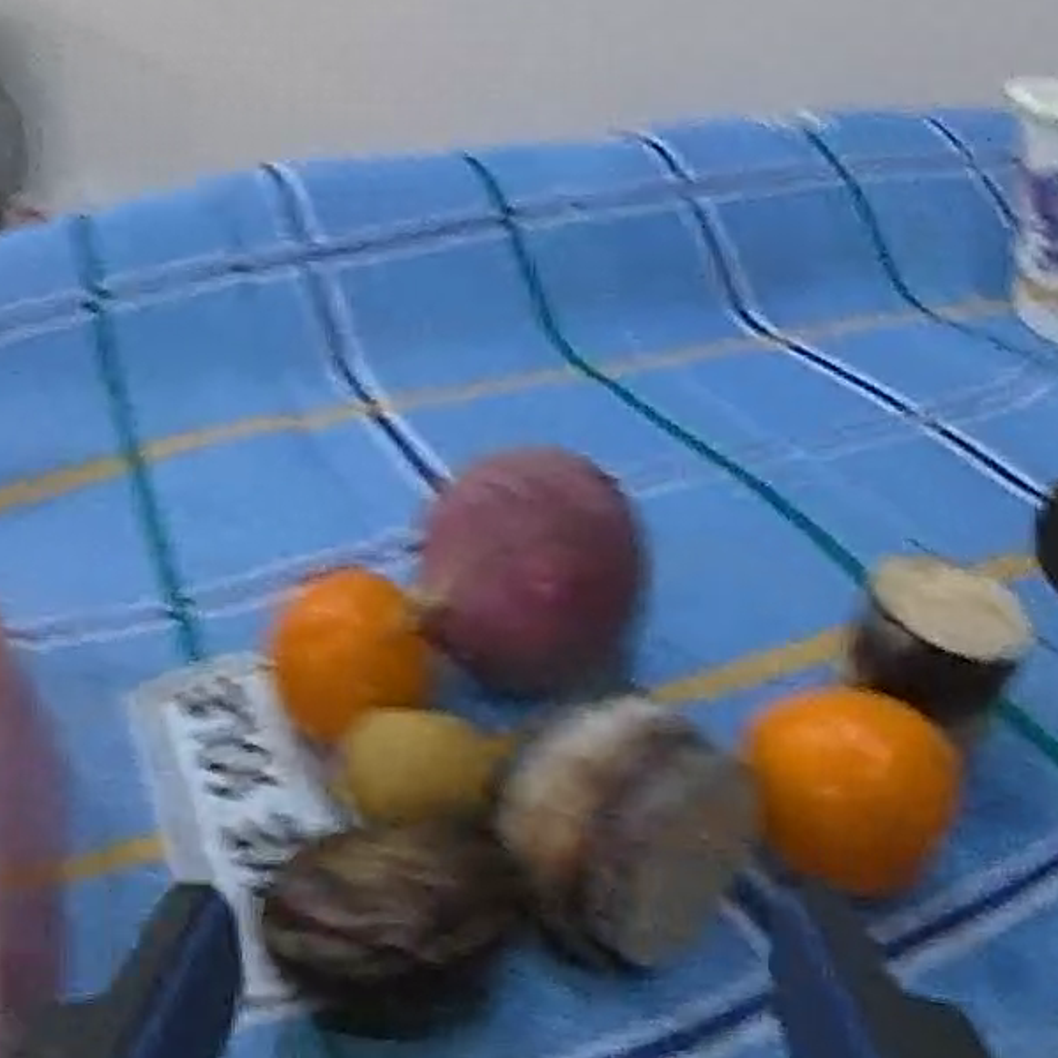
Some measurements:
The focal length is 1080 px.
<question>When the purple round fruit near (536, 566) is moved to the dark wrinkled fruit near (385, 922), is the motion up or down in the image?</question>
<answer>down</answer>
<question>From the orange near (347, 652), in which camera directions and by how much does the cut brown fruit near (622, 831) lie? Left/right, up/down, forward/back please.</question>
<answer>right by 1.9in; down by 1.0in; back by 1.8in</answer>
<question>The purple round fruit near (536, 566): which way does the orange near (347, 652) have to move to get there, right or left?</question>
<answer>right</answer>
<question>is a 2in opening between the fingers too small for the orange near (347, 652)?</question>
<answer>no</answer>
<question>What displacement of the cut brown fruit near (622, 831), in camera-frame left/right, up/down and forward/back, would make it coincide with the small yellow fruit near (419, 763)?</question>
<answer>left by 1.3in; up by 0.3in; forward by 1.2in</answer>
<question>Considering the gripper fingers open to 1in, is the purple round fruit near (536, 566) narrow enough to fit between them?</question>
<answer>no</answer>
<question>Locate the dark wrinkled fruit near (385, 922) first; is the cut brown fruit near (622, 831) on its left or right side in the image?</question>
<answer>right</answer>
